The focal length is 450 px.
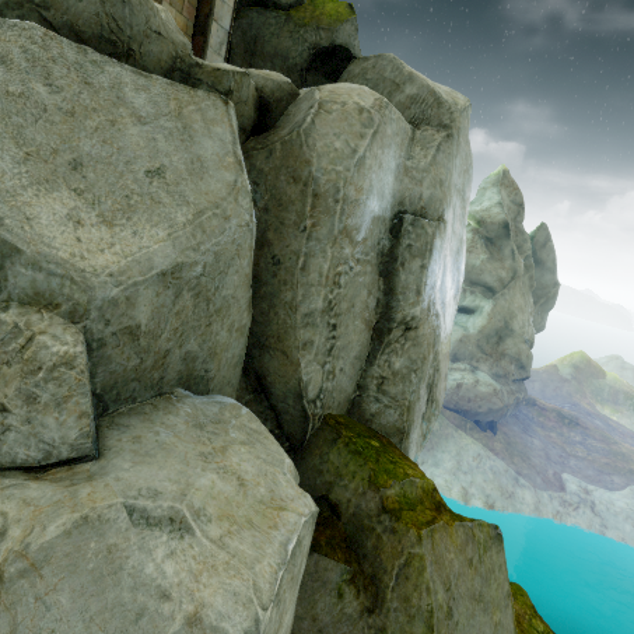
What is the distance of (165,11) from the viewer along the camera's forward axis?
7.01m

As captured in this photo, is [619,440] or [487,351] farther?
[619,440]

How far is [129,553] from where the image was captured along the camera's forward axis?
383 centimetres

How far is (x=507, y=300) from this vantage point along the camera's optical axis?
175 ft

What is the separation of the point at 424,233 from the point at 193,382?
624cm

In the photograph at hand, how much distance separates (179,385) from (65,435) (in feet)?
6.88

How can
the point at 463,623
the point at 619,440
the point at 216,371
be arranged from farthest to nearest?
the point at 619,440, the point at 463,623, the point at 216,371

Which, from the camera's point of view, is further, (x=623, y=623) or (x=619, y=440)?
(x=619, y=440)

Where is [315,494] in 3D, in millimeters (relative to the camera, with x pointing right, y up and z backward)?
(-30, -3252, -8361)

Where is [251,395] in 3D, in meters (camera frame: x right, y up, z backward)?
(-1.29, -1.51, -8.77)

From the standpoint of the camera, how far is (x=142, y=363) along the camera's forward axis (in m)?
5.48

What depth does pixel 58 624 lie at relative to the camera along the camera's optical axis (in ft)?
11.6

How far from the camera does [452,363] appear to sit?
1989 inches

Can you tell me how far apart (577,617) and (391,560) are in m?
36.0

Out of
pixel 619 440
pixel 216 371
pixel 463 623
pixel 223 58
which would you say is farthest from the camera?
pixel 619 440

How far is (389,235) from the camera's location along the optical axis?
10.0 meters

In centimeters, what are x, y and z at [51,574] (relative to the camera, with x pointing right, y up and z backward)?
(-214, -206, -363)

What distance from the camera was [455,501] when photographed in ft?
134

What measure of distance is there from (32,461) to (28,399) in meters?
0.56

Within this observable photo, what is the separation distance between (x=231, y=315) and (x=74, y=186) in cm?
279

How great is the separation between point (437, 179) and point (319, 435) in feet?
21.6

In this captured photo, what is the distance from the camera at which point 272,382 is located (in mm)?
8895
